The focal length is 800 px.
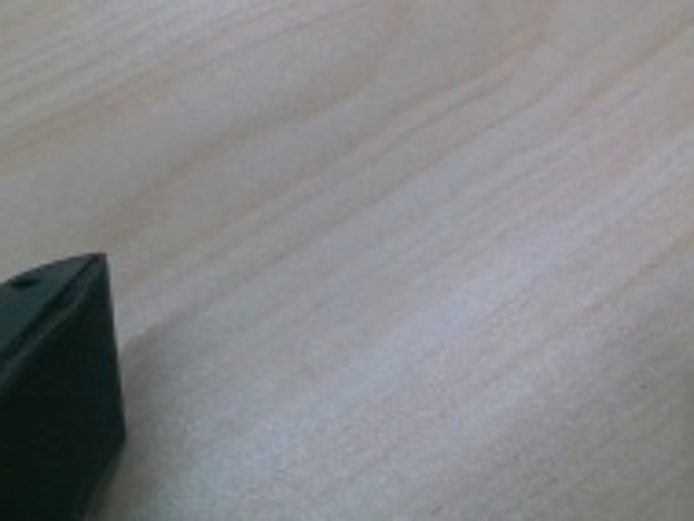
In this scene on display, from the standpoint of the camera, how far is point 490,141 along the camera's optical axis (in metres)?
0.12

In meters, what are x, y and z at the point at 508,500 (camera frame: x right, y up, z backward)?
(0.020, -0.030, -0.100)

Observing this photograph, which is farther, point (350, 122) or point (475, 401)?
point (350, 122)

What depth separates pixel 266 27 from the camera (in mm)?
136

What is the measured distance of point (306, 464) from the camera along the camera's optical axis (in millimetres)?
102

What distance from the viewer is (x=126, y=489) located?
0.10 meters

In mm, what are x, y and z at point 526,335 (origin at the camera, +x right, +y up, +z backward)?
(25, -10, -110)

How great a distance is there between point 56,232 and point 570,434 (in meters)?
0.08

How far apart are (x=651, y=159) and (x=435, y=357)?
0.158 ft

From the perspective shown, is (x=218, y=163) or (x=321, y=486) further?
(x=218, y=163)

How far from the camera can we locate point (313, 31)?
5.34 inches

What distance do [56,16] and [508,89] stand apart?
7.8cm

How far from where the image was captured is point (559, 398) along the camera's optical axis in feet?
0.35

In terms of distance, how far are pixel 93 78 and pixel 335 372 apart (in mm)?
65

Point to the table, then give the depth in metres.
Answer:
(343, 45), 0.134 metres

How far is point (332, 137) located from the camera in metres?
0.12

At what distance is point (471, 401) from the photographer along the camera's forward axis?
106 millimetres
